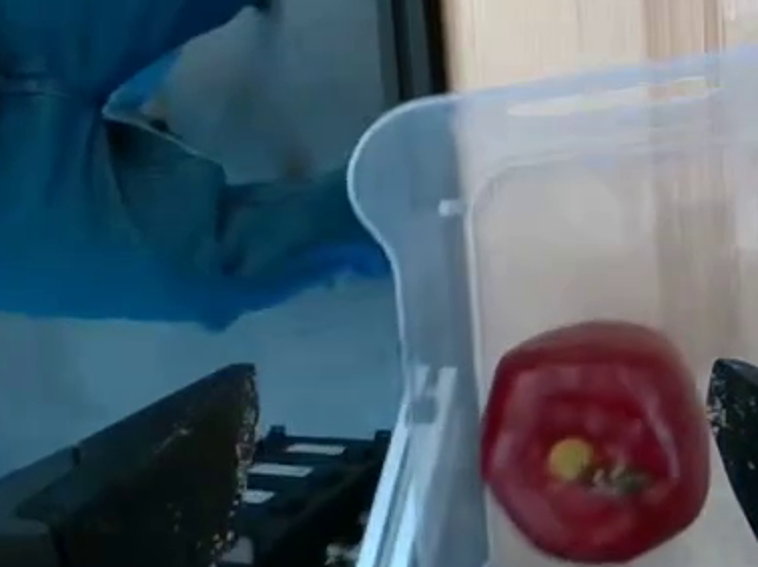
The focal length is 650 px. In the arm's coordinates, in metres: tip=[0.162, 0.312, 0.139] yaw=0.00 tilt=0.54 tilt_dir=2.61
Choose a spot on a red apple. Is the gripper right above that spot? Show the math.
Red apple: pixel (596, 439)
Where the gripper would land: (590, 326)
Error right in the image: about 0.005 m
Error up in the image: about -0.027 m
Image right, in the arm's axes = (cos(yaw), sin(yaw)) = (cos(0.00), sin(0.00)) = (1.000, 0.000)
Image up, in the arm's axes = (-sin(yaw), cos(yaw)) = (0.000, 1.000)
Move = error right * image right + error up * image up = 0.005 * (1.000, 0.000) + (-0.027) * (0.000, 1.000) = (0.005, -0.027) m
New position = tip + move = (0.162, 0.312) + (0.005, -0.027) = (0.167, 0.285) m
Length of the move = sqrt(0.005^2 + (-0.027)^2) = 0.027 m
Lined up (within 0.02 m)? 0.027 >= 0.02, so no
